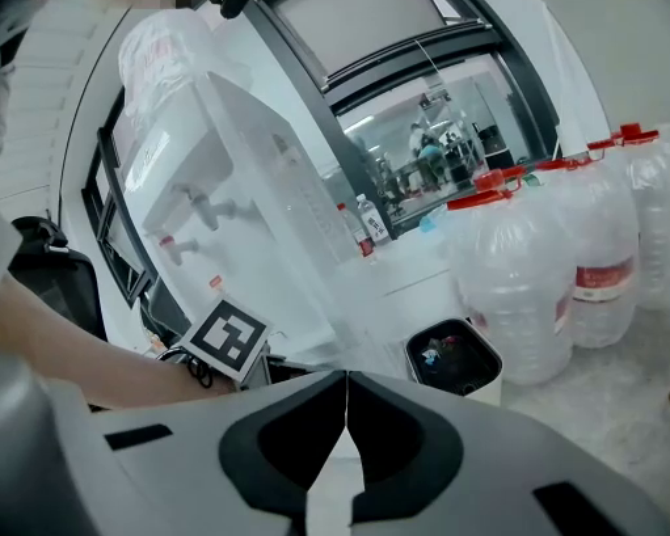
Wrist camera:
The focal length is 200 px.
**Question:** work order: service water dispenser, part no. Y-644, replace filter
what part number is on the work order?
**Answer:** the part number is Y-644.

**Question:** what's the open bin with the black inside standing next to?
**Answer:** it's next to the big clear plastic jugs with red caps.

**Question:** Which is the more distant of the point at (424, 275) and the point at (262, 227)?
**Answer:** The point at (424, 275).

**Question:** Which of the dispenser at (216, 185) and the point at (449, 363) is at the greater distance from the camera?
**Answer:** The point at (449, 363).

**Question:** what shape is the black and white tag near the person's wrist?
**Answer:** a square

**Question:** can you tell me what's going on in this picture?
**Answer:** a gripper's view of a room with a white water dispenser, a person's arm by a black and white tag, a small bin and a row of large clear jugs near a window.

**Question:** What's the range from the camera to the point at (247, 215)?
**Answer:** Approximately 10.4 inches.

